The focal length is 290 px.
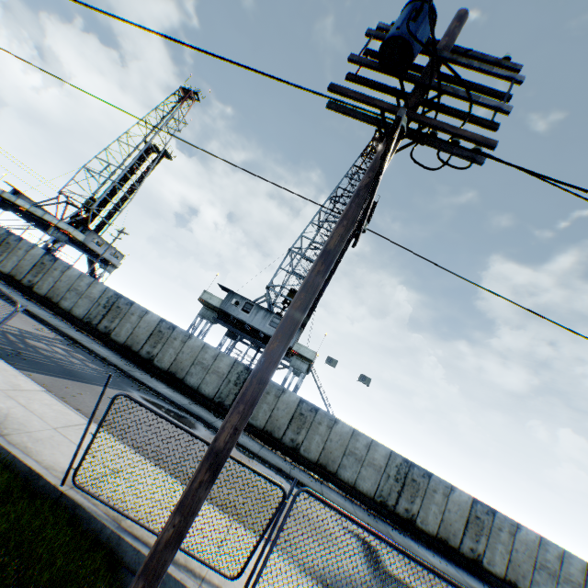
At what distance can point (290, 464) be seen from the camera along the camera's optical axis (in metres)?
16.5

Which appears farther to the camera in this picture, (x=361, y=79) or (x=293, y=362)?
(x=293, y=362)

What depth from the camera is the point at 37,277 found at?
21.8 m

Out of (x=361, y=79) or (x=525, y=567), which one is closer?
(x=361, y=79)

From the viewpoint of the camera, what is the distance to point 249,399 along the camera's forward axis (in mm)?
2855

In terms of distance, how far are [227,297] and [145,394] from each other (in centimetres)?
1106

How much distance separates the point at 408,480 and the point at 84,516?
669 inches

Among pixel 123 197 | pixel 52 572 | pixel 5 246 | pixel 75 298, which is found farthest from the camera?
pixel 123 197

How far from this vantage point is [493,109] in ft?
13.0

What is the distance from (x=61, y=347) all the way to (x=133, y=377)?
372 cm

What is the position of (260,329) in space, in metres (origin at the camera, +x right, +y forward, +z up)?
(-2.70, 23.67, -2.85)

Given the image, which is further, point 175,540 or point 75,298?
point 75,298

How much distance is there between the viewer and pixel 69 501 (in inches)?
209

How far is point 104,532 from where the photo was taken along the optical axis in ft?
16.9

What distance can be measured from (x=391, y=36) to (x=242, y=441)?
16665 millimetres

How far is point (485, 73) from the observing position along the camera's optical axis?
4172 mm

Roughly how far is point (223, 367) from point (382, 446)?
10.9 m

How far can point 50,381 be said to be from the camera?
10094 millimetres

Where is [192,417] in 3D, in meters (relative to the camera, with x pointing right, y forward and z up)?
(-5.37, 15.55, -6.53)

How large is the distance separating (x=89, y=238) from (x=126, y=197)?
11.3 meters

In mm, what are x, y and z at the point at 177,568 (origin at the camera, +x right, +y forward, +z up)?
(-2020, 5109, -4766)

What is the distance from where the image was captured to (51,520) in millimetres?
4727

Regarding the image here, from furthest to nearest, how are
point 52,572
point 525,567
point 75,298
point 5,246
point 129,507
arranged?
1. point 5,246
2. point 75,298
3. point 525,567
4. point 129,507
5. point 52,572
